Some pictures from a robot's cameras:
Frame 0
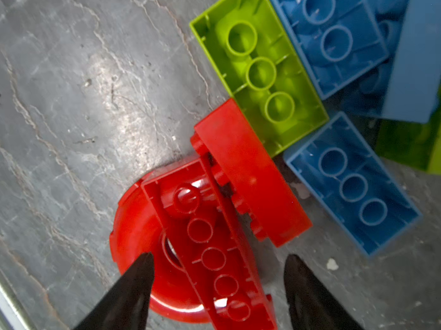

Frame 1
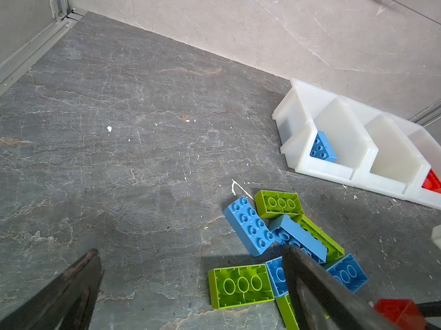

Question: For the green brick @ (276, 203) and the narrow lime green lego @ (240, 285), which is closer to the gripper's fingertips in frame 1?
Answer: the narrow lime green lego

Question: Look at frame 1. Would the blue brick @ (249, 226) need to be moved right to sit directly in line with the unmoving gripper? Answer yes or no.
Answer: no

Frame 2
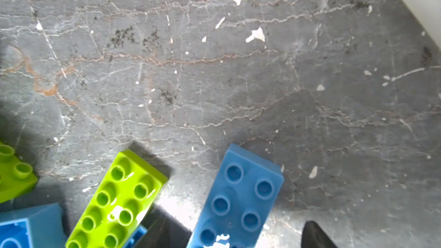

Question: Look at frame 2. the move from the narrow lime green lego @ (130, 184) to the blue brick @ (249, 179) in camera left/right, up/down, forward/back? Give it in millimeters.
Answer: 67 mm right, 8 mm up, 18 mm back

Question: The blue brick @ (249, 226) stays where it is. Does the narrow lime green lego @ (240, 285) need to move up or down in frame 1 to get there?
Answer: up

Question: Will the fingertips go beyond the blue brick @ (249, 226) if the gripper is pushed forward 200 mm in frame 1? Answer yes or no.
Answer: yes

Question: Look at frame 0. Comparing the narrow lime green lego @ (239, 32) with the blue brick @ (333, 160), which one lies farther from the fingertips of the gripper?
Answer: the narrow lime green lego

